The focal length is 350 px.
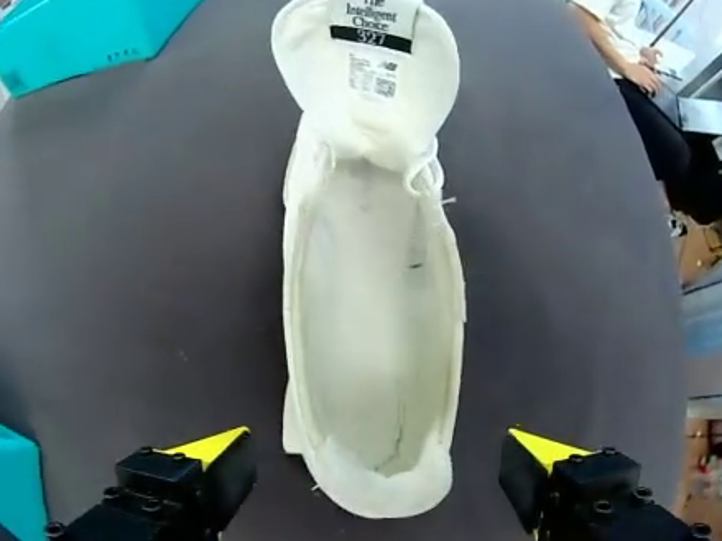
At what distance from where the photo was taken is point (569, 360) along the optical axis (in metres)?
0.240

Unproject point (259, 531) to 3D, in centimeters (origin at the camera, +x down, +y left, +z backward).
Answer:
(17.3, 7.3, -17.8)

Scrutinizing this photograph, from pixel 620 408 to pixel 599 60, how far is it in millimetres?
556

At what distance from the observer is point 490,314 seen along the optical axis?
0.244 m

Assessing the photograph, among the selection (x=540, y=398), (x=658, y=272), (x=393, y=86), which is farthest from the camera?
(x=658, y=272)

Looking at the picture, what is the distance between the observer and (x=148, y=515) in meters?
0.049

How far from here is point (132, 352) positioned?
20.7cm

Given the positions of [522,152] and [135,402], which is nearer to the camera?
[135,402]

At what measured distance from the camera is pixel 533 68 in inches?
14.11

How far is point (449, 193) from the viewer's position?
0.897 ft

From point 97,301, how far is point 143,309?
48mm

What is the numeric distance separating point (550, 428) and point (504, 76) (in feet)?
1.227

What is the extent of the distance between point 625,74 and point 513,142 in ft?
3.008

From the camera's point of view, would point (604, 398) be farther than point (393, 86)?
Yes

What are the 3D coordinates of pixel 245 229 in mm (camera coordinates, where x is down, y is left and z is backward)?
(-31, 84, -245)

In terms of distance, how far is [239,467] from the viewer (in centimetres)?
8.8

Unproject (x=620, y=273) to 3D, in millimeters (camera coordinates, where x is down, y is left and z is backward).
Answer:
(-3, -255, -274)

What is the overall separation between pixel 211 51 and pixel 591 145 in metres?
0.444

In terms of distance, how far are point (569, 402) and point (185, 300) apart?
30.5 cm

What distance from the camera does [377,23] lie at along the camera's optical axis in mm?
112

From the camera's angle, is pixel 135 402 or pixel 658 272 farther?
pixel 658 272

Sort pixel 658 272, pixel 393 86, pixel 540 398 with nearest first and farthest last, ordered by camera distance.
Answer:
pixel 393 86, pixel 540 398, pixel 658 272

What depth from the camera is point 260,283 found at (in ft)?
0.766
